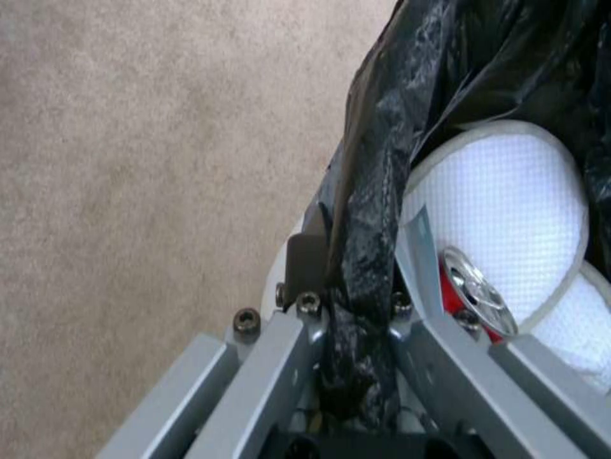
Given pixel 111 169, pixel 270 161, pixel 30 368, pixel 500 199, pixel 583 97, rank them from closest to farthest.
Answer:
pixel 583 97 → pixel 500 199 → pixel 30 368 → pixel 111 169 → pixel 270 161

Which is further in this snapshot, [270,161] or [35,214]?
[270,161]

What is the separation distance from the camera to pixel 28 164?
379 mm

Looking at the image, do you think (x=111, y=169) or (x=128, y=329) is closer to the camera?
(x=128, y=329)

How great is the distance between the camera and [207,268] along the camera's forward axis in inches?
16.69

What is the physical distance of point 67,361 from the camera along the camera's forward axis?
33.4cm

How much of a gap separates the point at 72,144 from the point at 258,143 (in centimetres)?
25.5

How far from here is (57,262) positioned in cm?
35.8

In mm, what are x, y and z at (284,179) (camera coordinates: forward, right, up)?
(521, -33, 60)

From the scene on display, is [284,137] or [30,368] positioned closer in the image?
[30,368]

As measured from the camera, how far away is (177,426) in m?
0.07

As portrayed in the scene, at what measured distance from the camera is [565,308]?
0.20 meters

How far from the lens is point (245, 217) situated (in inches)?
18.55

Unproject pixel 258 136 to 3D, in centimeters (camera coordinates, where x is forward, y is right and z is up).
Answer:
(52.6, -7.7, 11.5)

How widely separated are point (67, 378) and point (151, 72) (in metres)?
0.34

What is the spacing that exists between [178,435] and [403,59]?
3.74 inches

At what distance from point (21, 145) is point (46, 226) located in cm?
8.8

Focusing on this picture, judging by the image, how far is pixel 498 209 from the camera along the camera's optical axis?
0.631 feet

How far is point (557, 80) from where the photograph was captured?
0.532ft

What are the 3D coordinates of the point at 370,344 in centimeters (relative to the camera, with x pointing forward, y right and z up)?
(9.1, 1.9, -2.5)

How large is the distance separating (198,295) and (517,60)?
0.38 m

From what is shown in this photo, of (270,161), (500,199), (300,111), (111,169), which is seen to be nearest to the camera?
(500,199)

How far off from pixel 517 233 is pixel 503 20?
105 millimetres
